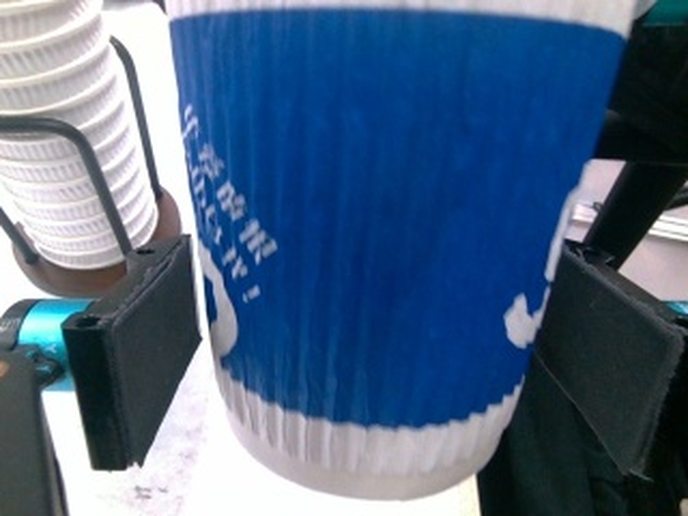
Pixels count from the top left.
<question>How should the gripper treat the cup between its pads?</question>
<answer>Squeeze it gently and keep it upright, so its thin-looking wall isn't crushed.</answer>
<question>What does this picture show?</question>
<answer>It shows a close-up of a blue and white cup between two black gripper pads, with a stack of white cups in a holder behind it.</answer>
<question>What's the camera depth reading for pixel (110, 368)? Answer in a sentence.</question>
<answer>The depth at pixel (110, 368) is 66 millimeters.</answer>
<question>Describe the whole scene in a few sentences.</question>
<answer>A blue and white ribbed cup fills the middle of the view, between two black gripper pads. At the upper left, a stack of white ribbed cups stands in a dark wire holder with a round brown base. The surface below is very bright and pale, and there are dark objects along the right side.</answer>
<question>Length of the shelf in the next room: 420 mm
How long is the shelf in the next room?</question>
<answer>420 mm</answer>
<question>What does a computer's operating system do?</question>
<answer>Manages its hardware and programs</answer>
